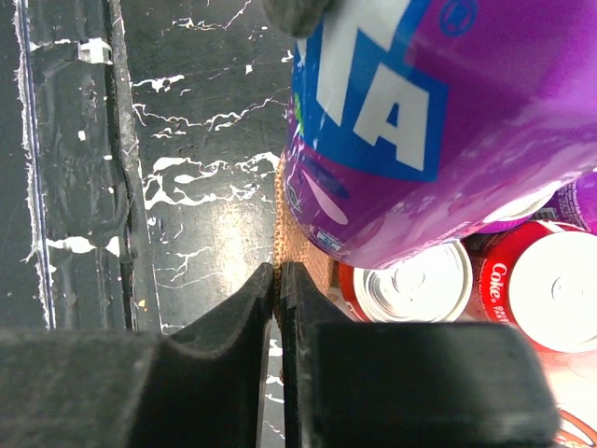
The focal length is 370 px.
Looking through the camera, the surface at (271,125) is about 28.6 centimetres away.
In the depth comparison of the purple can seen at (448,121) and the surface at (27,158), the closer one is the purple can seen at (448,121).
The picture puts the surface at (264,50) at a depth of 28.5 centimetres.
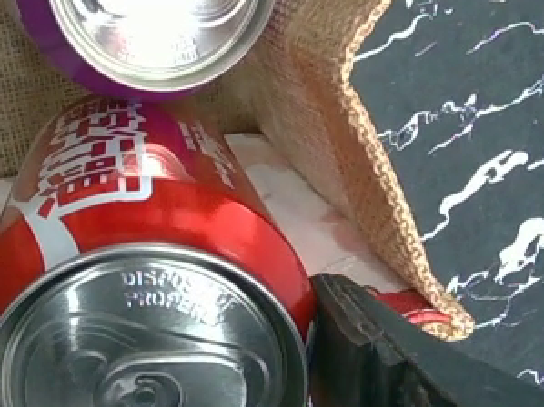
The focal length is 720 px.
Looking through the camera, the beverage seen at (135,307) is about 10.8 centimetres away.
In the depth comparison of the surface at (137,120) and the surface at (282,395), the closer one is the surface at (282,395).
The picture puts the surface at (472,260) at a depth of 38.2 centimetres.
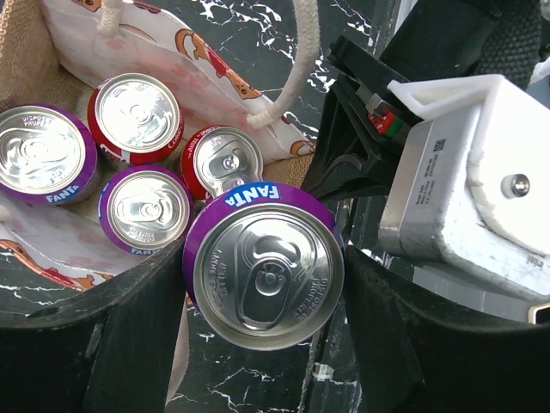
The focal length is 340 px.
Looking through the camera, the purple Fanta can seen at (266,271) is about 11.6 centimetres away.
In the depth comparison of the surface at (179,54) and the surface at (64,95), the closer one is the surface at (179,54).
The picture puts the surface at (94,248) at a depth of 26.6 centimetres.
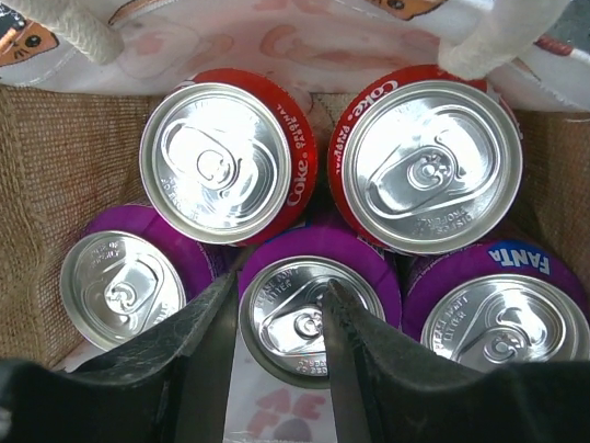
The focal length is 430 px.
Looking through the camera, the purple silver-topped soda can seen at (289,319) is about 15.3 centimetres away.
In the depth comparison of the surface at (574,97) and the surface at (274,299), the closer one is the surface at (574,97).
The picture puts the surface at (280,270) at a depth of 14.9 centimetres.
